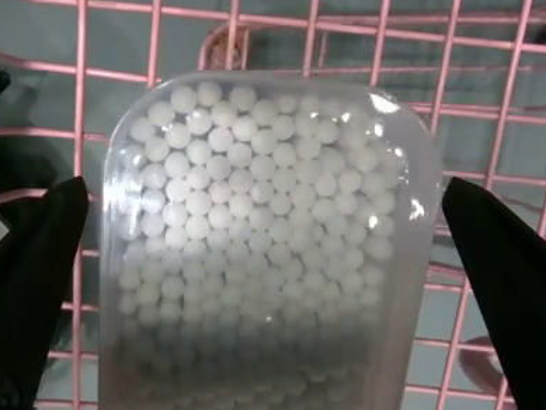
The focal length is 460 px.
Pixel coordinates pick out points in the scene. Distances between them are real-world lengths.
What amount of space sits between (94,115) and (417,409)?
0.778 metres

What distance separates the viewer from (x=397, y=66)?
749 mm

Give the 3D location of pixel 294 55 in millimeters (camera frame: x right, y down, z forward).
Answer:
(29, -233, 729)

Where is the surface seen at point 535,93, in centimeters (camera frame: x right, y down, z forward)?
(40.4, -17.4, 76.4)

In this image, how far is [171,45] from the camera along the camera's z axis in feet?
2.455

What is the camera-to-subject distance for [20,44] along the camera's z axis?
28.66 inches

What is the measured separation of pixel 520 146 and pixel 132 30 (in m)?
0.651

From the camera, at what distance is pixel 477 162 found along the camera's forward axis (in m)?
0.778

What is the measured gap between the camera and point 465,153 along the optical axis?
77.4 cm

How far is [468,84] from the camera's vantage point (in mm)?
763

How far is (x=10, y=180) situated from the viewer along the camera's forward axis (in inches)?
28.26

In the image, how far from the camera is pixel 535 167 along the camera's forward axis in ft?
2.635

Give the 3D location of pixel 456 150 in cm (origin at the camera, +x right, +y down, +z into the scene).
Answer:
(29.0, -8.6, 77.4)

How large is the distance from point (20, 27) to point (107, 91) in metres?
0.175

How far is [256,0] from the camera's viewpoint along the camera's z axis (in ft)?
2.403
